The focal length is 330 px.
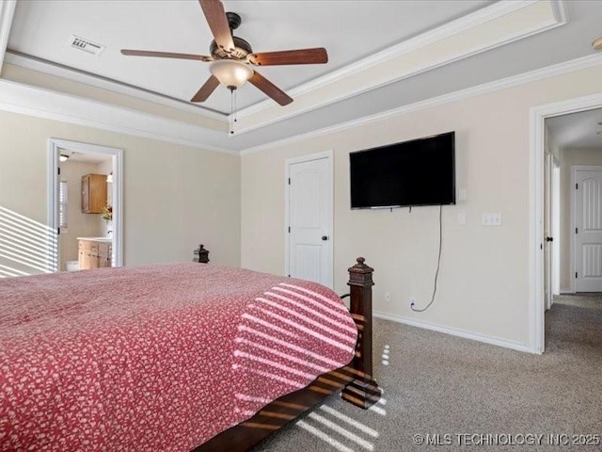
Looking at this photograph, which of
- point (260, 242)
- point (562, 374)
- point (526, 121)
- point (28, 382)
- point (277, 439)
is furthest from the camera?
point (260, 242)

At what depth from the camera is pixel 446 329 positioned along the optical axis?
10.6 feet

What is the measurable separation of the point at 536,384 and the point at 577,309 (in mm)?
2698

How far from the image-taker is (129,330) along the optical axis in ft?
3.71

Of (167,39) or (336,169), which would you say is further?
(336,169)

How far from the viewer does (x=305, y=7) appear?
2.26 metres

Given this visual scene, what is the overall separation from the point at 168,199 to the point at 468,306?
390 cm

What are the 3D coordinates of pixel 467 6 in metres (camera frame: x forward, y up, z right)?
(2.25, 1.49, 1.14)

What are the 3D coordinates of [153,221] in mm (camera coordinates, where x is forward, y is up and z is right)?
(4453, 57, -1981)

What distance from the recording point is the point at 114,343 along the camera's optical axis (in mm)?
1062

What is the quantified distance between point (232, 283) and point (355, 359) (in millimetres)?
857

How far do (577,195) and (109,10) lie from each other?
6.51 metres

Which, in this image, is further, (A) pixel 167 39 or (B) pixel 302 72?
(B) pixel 302 72

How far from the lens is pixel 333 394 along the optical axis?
2.05 m

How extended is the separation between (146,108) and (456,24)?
10.5 feet

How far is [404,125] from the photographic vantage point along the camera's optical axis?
356 centimetres

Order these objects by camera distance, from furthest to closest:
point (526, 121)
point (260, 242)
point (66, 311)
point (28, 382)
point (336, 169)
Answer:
point (260, 242), point (336, 169), point (526, 121), point (66, 311), point (28, 382)

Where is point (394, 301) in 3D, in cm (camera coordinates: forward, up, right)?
(363, -83, 103)

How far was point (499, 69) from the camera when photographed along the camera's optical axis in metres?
2.68

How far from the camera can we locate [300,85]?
3488mm

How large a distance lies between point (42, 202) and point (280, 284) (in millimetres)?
3254

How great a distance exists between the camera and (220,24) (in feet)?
5.96

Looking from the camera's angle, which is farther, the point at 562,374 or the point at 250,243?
the point at 250,243
